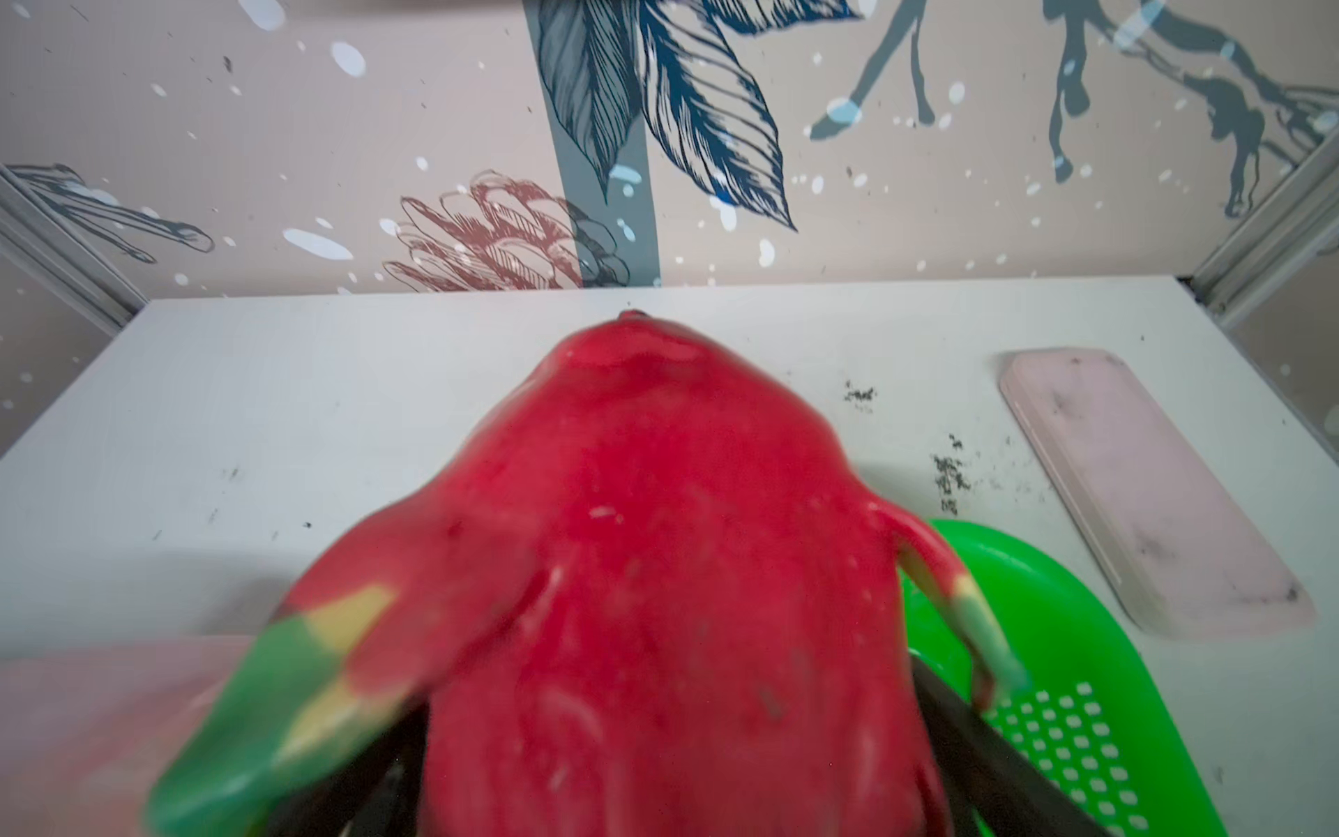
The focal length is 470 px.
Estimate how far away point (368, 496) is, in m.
0.380
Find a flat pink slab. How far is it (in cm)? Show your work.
Pixel: (1146, 492)
Endpoints: (1087, 544), (1199, 455)
Size in the image = √((1199 − 1087)² + (544 − 455)²) = 143 px
Actual size ≈ 10.2 cm
Distance = focal length × actual size ÷ size in the image = 470 × 10.2 ÷ 143 = 33.5 cm
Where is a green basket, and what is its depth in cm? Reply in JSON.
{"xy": [1086, 638], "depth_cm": 20.9}
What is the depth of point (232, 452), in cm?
41.3
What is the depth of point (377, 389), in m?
0.446
